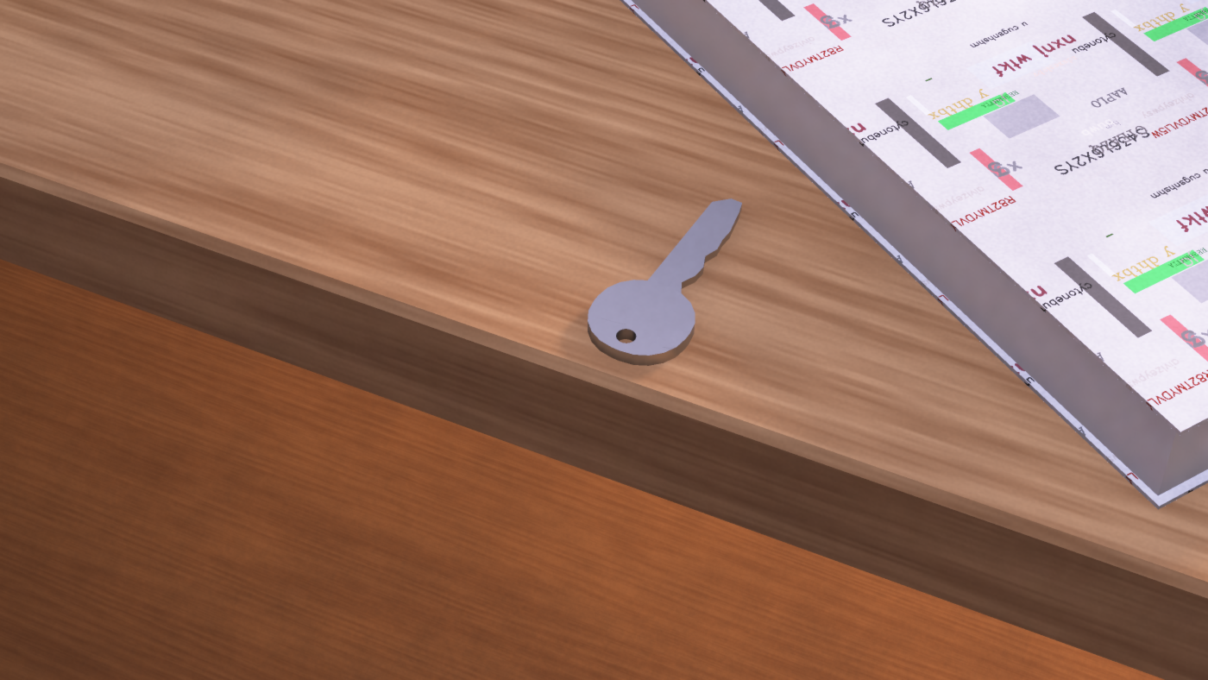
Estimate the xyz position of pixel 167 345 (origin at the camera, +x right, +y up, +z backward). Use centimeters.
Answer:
(-28.5, -0.4, -153.5)

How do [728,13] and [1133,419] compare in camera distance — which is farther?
[728,13]

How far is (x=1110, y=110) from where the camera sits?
19.13 inches

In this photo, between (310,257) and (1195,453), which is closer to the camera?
(1195,453)

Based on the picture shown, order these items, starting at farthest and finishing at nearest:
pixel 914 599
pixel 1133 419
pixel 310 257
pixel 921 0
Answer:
pixel 914 599
pixel 921 0
pixel 310 257
pixel 1133 419

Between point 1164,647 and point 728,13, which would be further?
point 728,13

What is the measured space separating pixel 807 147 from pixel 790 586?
3.042 feet

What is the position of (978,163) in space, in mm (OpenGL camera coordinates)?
(75, 36, -473)

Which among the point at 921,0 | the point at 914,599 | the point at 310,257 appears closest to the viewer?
the point at 310,257

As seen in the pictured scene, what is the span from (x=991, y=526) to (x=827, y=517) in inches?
1.35

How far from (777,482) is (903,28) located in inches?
4.36

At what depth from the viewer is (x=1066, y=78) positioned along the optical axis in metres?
0.493

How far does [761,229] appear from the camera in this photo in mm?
489

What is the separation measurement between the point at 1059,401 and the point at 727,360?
0.212 ft

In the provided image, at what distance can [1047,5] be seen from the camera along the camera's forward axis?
20.10 inches

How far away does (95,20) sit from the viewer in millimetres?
534

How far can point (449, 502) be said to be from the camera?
1.445m

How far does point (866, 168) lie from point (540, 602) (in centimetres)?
93.4

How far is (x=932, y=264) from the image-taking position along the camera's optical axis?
0.474 metres

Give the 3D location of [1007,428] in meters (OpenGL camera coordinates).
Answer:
(0.077, -0.017, -0.451)

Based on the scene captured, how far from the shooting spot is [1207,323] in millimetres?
442

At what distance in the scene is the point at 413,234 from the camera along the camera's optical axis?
48.6 cm
